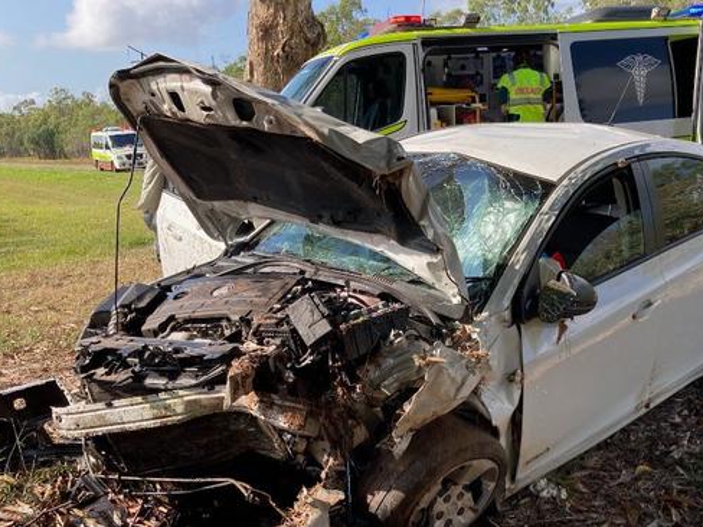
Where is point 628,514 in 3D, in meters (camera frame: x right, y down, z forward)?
(1.26, 1.14, 3.29)

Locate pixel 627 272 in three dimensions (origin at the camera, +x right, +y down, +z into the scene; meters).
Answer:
(1.30, 0.04, 3.42)

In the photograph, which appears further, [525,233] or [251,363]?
[525,233]

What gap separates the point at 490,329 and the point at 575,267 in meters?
0.73

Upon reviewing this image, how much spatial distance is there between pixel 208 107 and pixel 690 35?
25.7 feet

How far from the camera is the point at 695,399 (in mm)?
4325

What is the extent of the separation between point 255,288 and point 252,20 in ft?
24.7

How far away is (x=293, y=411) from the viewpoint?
7.93 feet

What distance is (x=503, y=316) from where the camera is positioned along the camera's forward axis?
2.87 meters

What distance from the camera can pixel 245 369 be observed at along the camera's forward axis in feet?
7.84

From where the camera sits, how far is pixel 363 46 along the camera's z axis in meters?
7.77

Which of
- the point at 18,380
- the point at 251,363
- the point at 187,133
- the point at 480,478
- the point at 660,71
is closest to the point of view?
the point at 251,363

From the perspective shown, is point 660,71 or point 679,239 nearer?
point 679,239

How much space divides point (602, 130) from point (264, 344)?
8.13 feet

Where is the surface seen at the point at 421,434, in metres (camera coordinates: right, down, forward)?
(0.26, 0.63, 2.70)

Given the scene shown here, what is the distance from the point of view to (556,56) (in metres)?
8.75

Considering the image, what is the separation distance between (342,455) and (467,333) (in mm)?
632

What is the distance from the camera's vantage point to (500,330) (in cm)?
285

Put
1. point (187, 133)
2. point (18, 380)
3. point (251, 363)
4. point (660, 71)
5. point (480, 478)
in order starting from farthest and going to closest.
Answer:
point (660, 71)
point (18, 380)
point (187, 133)
point (480, 478)
point (251, 363)

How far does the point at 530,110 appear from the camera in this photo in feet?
28.1

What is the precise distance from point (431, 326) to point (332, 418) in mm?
550

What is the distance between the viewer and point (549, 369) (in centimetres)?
300

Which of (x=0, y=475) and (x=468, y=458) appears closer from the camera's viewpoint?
(x=468, y=458)
